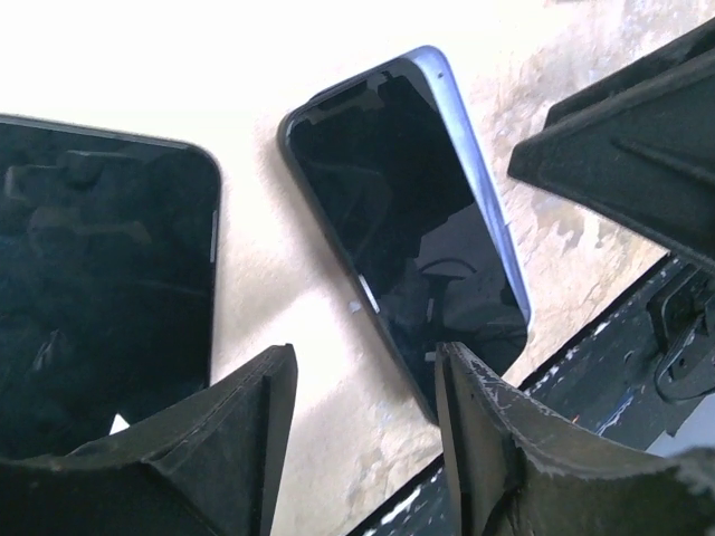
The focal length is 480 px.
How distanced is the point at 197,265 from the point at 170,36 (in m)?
0.074

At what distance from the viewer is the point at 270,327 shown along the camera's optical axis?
0.623 ft

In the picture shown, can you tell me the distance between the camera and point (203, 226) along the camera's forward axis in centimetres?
16.6

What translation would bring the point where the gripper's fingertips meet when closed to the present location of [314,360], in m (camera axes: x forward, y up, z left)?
(0.052, -0.012, 0.021)

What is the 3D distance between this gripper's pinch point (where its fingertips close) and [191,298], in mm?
65

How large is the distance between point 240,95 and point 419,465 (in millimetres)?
186

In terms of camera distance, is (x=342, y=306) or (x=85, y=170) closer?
(x=85, y=170)

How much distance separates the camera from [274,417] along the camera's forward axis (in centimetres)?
11.6

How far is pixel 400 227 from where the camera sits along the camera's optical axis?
19.6 cm

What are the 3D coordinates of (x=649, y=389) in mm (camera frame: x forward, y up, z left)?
(309, -82, -198)

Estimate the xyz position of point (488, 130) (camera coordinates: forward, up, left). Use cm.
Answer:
(22.2, 6.5, -6.2)

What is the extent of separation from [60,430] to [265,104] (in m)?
0.127

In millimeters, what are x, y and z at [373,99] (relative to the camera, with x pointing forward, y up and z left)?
(182, 64, -6)

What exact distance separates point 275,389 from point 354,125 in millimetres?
105

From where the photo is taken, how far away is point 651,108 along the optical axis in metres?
0.130

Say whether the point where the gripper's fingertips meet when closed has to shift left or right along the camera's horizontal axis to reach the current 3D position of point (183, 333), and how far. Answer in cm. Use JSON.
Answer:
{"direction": "left", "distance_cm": 6.3}

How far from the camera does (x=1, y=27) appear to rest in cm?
14.1

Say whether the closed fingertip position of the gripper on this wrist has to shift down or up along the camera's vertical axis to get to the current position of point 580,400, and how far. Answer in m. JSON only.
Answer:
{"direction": "down", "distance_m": 0.054}

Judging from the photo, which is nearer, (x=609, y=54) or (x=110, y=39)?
(x=110, y=39)

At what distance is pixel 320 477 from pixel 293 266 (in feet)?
0.314

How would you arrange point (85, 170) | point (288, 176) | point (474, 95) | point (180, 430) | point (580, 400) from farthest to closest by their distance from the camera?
point (580, 400) > point (474, 95) > point (288, 176) > point (85, 170) > point (180, 430)

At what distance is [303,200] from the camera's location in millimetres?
187

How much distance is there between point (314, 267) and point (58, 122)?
3.74 inches

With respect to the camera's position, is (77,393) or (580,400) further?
(580,400)

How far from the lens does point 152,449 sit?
0.235 feet

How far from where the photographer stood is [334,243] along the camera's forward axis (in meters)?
0.185

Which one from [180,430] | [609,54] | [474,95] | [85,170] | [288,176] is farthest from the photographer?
[609,54]
